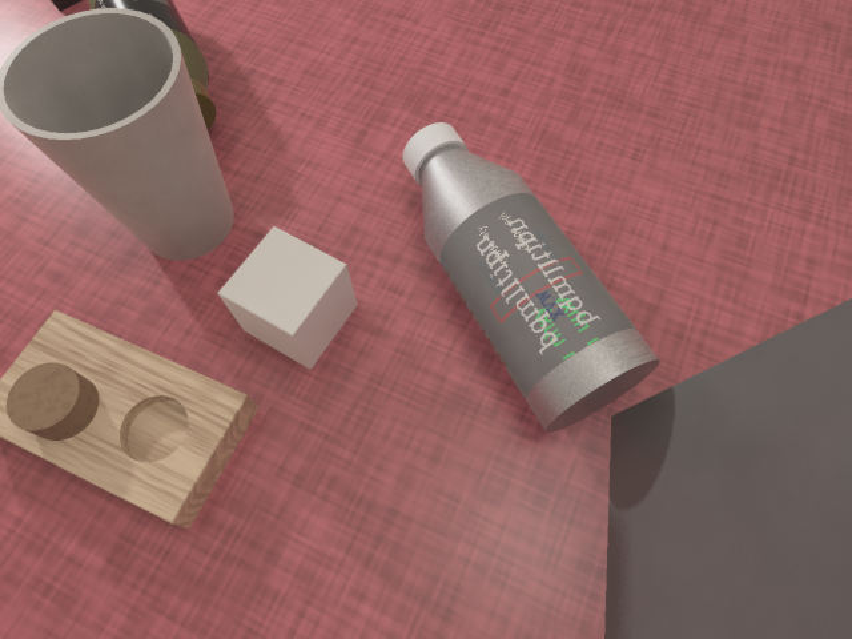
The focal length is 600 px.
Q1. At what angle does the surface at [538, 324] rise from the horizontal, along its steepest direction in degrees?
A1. 31 degrees

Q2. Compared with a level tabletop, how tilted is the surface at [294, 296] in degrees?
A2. 0 degrees

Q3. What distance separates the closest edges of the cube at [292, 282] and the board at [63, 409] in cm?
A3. 2.7 cm

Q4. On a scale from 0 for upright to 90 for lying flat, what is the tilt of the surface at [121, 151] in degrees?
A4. 6 degrees

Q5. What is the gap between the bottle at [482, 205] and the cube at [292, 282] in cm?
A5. 4.0 cm

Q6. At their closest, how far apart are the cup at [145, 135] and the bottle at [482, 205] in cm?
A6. 8.9 cm

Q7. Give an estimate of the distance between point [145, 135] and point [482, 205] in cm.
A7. 13.4 cm

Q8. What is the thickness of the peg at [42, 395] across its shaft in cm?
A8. 2.9 cm

